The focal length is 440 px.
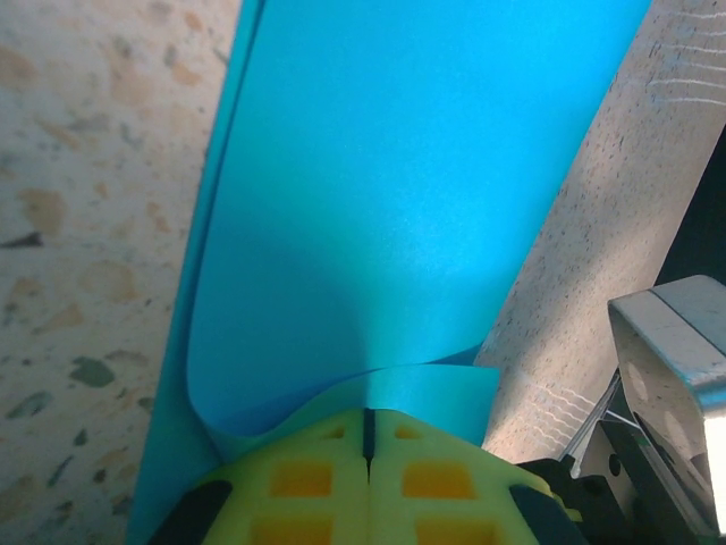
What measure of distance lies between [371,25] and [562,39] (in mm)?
61

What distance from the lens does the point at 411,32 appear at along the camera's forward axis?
0.062 meters

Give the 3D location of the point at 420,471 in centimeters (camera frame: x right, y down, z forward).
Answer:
(0.9, 3.1, 6.7)

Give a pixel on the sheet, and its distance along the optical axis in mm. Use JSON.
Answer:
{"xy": [420, 204], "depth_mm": 80}

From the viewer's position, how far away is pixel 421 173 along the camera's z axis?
0.077 m

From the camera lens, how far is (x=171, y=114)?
0.142ft

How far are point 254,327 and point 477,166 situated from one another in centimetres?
5.5

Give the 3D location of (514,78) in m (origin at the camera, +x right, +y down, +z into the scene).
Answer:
(0.030, -0.038, 0.087)

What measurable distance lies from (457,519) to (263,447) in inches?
1.30

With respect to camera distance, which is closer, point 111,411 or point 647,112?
point 111,411

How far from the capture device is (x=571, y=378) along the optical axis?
0.968ft

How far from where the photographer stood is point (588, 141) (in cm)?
14.2

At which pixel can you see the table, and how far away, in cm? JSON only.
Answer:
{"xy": [79, 227], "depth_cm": 4.1}

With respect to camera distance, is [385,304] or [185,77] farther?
[385,304]

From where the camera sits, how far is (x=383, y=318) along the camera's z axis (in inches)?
3.37

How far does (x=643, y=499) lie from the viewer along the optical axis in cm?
12.1

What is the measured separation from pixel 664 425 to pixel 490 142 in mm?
86

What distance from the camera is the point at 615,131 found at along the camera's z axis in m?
0.160

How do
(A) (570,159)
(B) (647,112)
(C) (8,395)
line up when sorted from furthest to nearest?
(B) (647,112)
(A) (570,159)
(C) (8,395)
